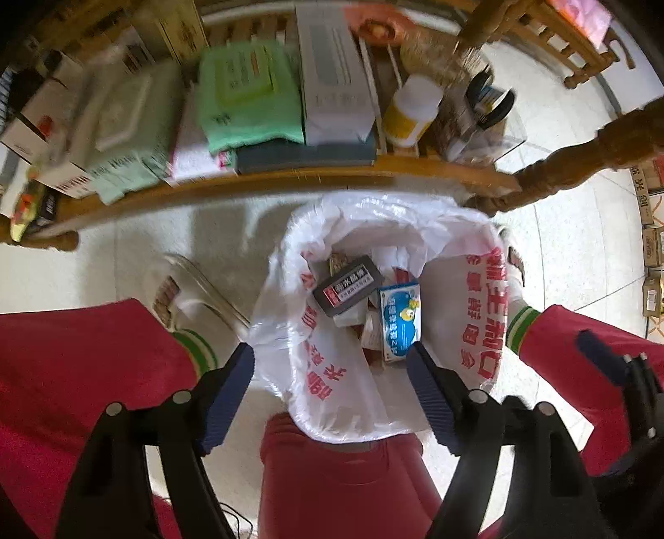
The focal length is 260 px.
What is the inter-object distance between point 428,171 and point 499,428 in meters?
0.284

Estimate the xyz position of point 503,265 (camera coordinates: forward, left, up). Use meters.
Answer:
(0.226, -0.180, 0.006)

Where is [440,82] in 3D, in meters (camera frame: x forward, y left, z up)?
(0.230, -0.132, 0.229)

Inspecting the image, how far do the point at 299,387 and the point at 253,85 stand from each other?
29.3 cm

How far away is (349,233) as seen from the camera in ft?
0.895

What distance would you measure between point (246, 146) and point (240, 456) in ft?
1.879

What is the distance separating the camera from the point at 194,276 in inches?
15.05

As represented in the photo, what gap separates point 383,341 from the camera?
0.349 metres

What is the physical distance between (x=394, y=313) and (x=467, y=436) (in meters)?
0.287

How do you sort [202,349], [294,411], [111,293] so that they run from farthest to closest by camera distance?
[111,293], [202,349], [294,411]

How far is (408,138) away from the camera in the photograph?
0.822 feet

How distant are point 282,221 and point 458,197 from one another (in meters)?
0.346

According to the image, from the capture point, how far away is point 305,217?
0.686ft

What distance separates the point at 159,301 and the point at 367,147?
0.365 m

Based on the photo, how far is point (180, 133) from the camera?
0.758 ft

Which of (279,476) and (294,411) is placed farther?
(279,476)

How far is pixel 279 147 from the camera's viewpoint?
0.244m

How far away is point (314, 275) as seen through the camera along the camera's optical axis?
363 millimetres

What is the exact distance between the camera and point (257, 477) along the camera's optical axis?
42.4 centimetres

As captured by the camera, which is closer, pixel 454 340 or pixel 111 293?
pixel 454 340

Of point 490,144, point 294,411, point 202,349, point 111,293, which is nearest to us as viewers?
point 294,411

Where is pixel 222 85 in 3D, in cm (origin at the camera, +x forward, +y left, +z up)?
(19.7, 11.2, 19.1)
